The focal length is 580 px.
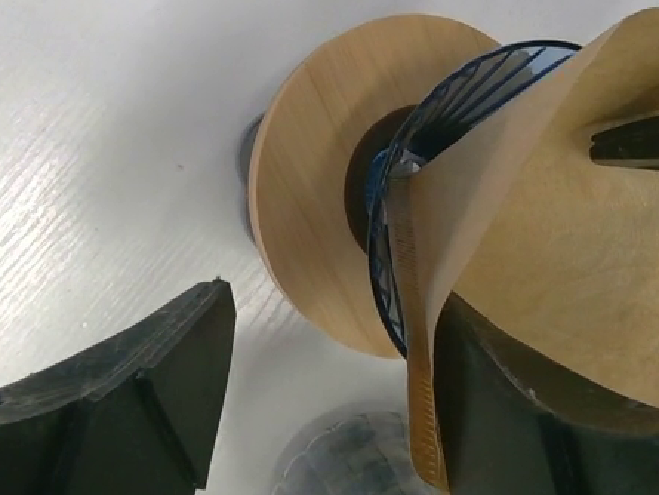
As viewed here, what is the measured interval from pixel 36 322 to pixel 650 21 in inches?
9.72

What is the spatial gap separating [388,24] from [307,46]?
0.092 meters

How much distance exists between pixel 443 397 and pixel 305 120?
99 millimetres

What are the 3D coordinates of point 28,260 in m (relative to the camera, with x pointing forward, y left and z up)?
(0.246, 0.126, -0.005)

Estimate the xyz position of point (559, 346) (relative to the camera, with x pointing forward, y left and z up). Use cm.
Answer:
(16.3, -6.5, -2.8)

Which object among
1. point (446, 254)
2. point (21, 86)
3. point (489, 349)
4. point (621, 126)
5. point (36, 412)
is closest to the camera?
point (36, 412)

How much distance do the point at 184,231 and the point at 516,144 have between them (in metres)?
0.183

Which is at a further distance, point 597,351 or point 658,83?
point 597,351

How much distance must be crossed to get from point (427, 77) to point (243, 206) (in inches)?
4.50

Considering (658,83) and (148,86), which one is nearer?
(658,83)

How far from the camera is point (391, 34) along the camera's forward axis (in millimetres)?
187

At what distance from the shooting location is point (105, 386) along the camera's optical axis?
82mm

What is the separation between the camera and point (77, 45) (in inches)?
9.42

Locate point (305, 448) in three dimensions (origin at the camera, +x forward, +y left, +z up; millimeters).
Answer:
(297, 12, -101)

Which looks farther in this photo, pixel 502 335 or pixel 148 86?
pixel 148 86

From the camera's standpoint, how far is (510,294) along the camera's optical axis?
16.4 centimetres

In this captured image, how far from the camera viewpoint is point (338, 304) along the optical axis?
19.6cm

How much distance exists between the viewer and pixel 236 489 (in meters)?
0.293

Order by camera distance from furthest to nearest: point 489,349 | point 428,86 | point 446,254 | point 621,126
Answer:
1. point 428,86
2. point 621,126
3. point 446,254
4. point 489,349

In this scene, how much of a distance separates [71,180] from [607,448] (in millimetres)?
244

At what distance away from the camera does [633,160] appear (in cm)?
14.4

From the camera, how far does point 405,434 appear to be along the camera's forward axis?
11.62 inches

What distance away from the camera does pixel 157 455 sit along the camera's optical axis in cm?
9.6
